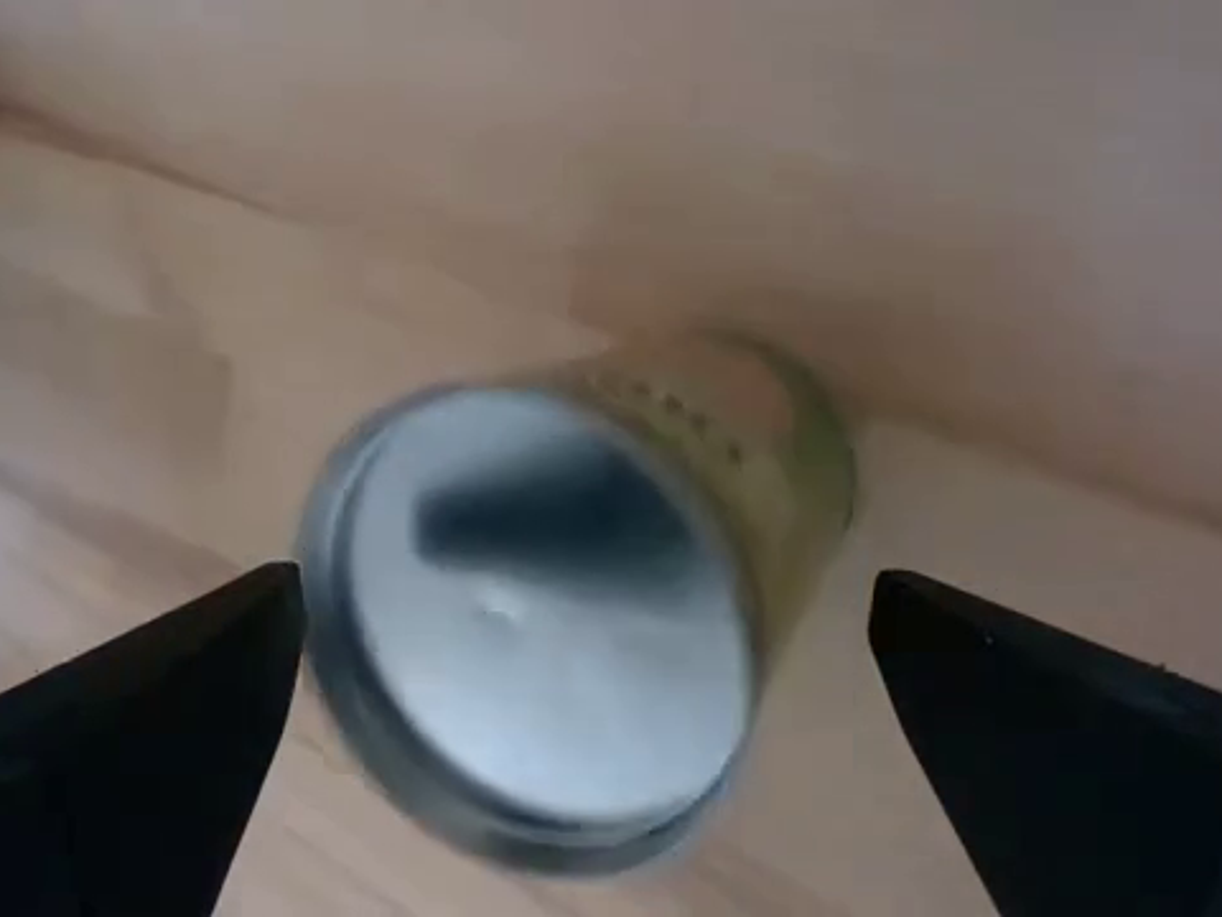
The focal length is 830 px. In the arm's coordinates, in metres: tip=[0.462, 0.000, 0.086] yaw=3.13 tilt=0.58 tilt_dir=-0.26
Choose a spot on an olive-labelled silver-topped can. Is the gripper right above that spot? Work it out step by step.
Olive-labelled silver-topped can: at (574, 523)
Spot straight below the gripper: (609, 610)
Error right in the image: about -0.004 m
Error up in the image: about 0.012 m
Image right, in the arm's axes = (cos(yaw), sin(yaw)) = (cos(3.13), sin(3.13)) = (-1.000, 0.012)
Image up, in the arm's axes = (-sin(yaw), cos(yaw)) = (-0.012, -1.000)
Move = error right * image right + error up * image up = -0.004 * (-1.000, 0.012) + 0.012 * (-0.012, -1.000) = (0.004, -0.012) m
Goal = tip + move = (0.462, 0.000) + (0.004, -0.012) = (0.466, -0.012) m
Length of the move = sqrt(0.004^2 + (-0.012)^2) = 0.013 m
Lined up (within 0.02 m)? 0.013 < 0.02, so yes
